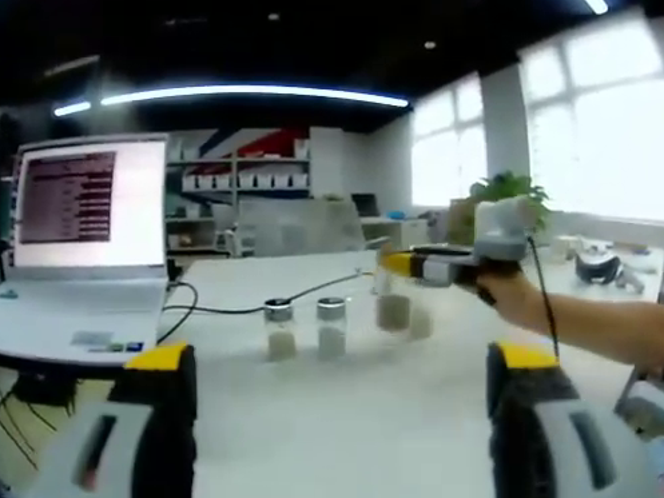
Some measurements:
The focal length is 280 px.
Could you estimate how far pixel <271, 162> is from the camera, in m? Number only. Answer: 4.907
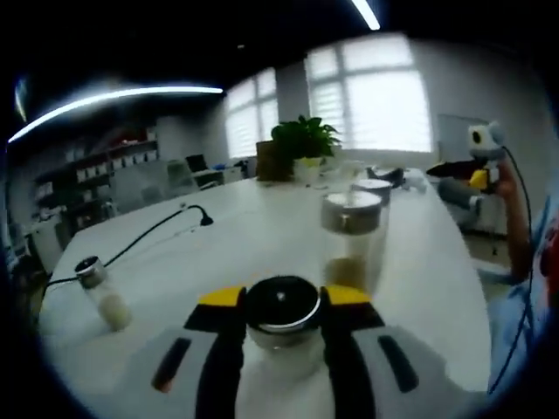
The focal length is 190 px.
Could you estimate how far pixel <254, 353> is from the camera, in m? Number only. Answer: 0.128
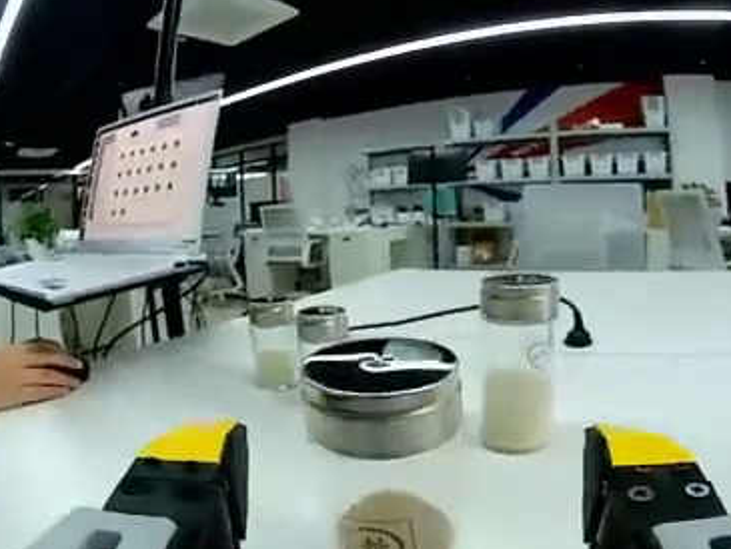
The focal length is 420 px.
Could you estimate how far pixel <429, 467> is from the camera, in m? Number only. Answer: 0.126
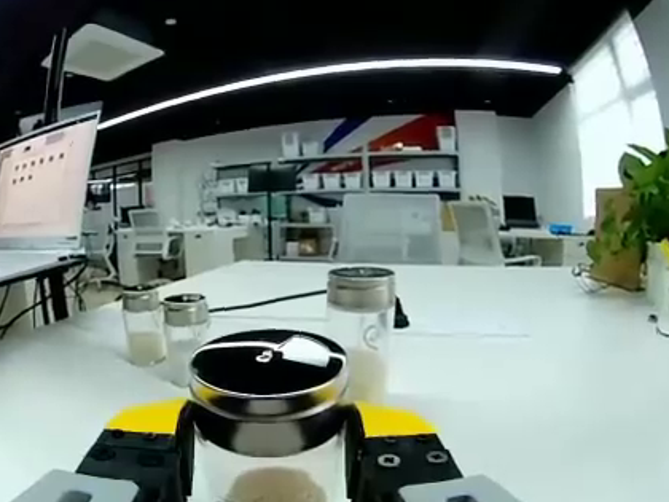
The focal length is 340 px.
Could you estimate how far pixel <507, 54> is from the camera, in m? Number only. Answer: 3.239
